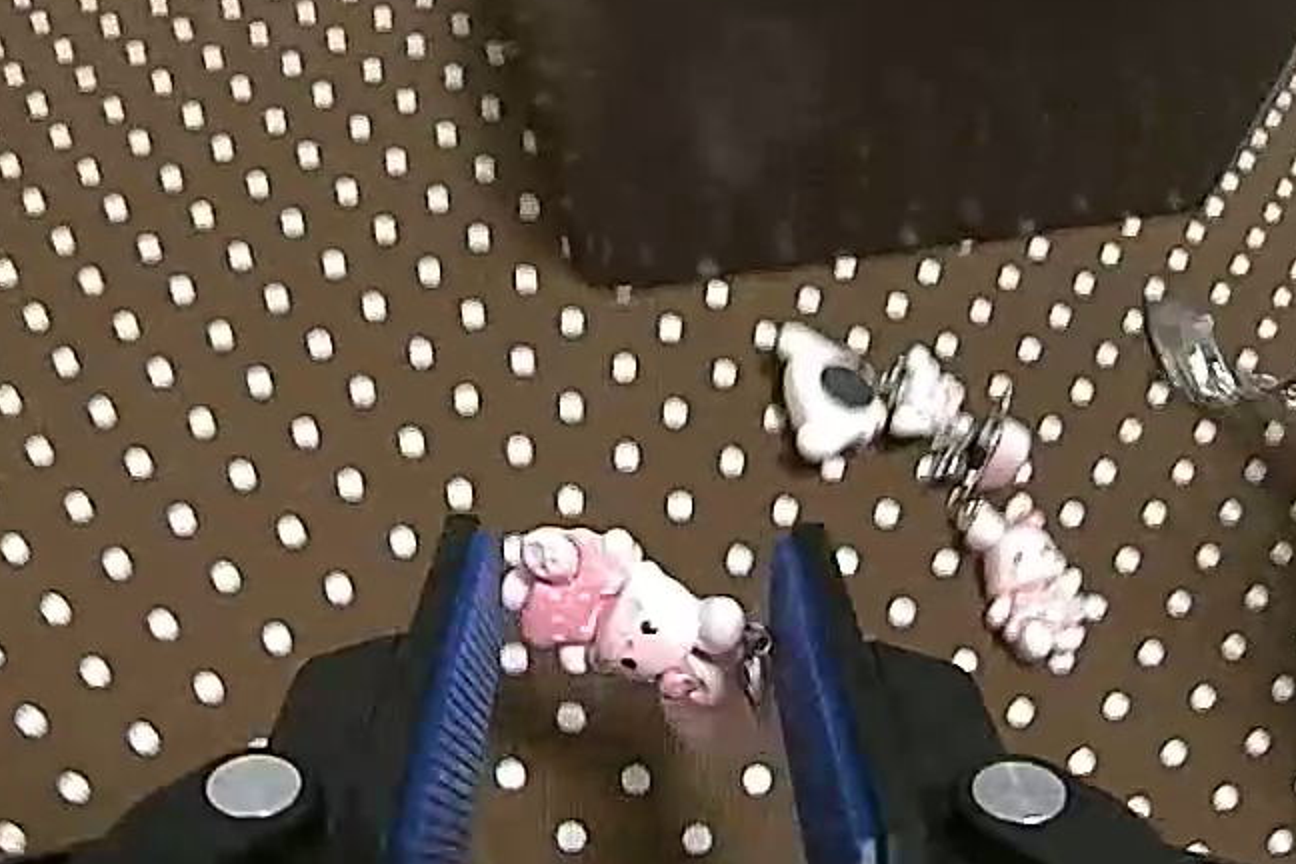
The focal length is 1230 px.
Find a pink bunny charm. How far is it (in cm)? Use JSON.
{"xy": [583, 591], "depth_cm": 12.7}
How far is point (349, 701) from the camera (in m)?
0.09
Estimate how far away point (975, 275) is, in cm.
22.5
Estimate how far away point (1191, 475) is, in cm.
19.9
